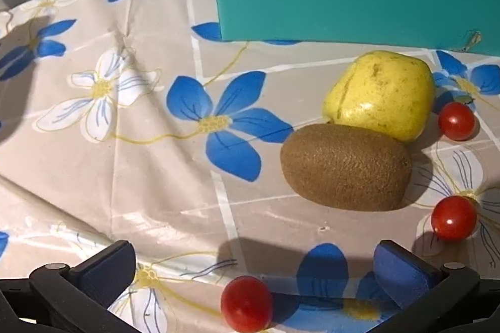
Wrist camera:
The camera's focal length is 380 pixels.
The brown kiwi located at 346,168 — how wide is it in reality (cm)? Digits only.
4.4
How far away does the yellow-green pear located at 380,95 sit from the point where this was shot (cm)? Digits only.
19.8
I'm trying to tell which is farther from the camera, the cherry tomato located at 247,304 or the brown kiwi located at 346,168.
brown kiwi
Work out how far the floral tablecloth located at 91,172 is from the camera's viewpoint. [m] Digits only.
0.235
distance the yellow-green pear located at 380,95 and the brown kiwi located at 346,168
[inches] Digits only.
1.9
